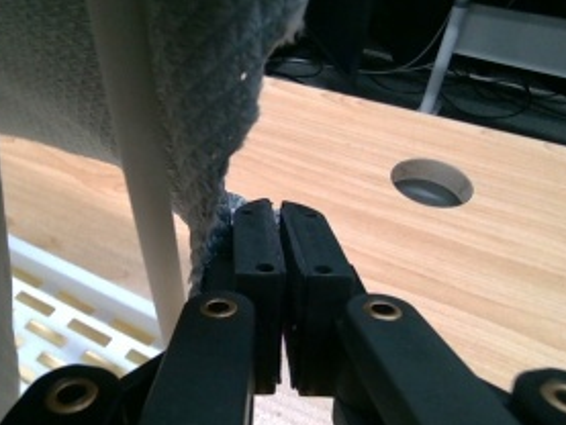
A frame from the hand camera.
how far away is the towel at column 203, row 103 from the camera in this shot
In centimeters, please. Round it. 8 centimeters
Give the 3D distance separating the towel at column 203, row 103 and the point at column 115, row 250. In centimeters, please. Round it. 17 centimeters
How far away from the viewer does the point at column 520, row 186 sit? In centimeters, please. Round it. 29 centimeters
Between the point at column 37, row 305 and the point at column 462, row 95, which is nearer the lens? The point at column 37, row 305
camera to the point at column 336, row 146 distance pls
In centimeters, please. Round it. 32 centimeters
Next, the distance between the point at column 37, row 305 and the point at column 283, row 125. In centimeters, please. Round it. 21 centimeters
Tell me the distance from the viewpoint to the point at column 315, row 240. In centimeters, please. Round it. 9 centimeters
